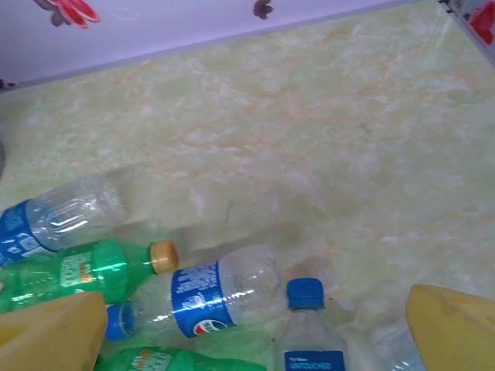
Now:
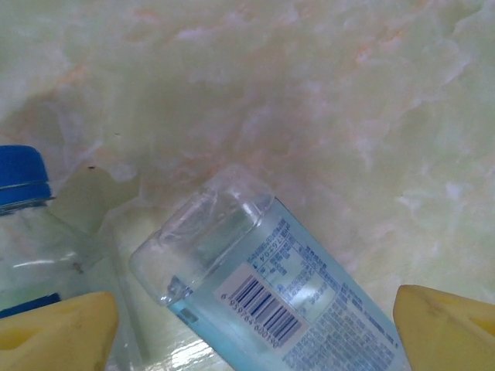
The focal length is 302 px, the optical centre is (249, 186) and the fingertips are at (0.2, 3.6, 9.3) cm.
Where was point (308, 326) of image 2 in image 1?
out of view
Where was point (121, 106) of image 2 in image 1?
[350, 269]
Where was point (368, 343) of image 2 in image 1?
out of view
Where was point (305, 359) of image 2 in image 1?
out of view
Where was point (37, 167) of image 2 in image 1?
[319, 290]
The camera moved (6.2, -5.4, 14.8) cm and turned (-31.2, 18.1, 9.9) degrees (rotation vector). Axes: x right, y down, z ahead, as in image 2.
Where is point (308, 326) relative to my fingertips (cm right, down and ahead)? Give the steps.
Same point in image 1: out of view, so can't triangulate
Depth ~ 10.1 cm
Right of the camera = (x - centre x) * depth / focal length = (308 - 249) * 10.1 / 302 = 2.0 cm
Down from the camera = (y - centre y) * depth / focal length = (326 - 186) * 10.1 / 302 = 4.7 cm
Offset = (right, down, depth) - fingertips = (2.0, 4.7, 10.1) - (0.2, 3.6, 9.3) = (1.8, 1.1, 0.8) cm
If I closed now, would that point be between the fingertips? maybe
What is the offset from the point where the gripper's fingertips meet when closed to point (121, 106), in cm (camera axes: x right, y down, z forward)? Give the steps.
Same point in image 1: (350, 269)
Lens distortion: small
Corrected for the turn = (350, 269) rotated by (31.2, -18.1, -9.9) degrees = (248, 90)
Shift in x = 248 - 121 = 127 px
Pixels from centre = 248 - 249 = -1 px
Depth = (focal length * move right - pixels from centre * move ahead) / shift = (302 * 6.2 - (-1) * 14.8) / 127 = (1872.4 - (-14.8)) / 127 = 1887.2 / 127 = 14.9 cm
Right of the camera = (x - centre x) * depth / focal length = (121 - 249) * 14.9 / 302 = -6.3 cm
Down from the camera = (y - centre y) * depth / focal length = (106 - 186) * 14.9 / 302 = -3.9 cm
Offset = (right, down, depth) - fingertips = (-6.3, -3.9, 14.9) - (0.2, 3.6, 9.3) = (-6.5, -7.5, 5.6) cm
If I closed now, would that point be between the fingertips? no
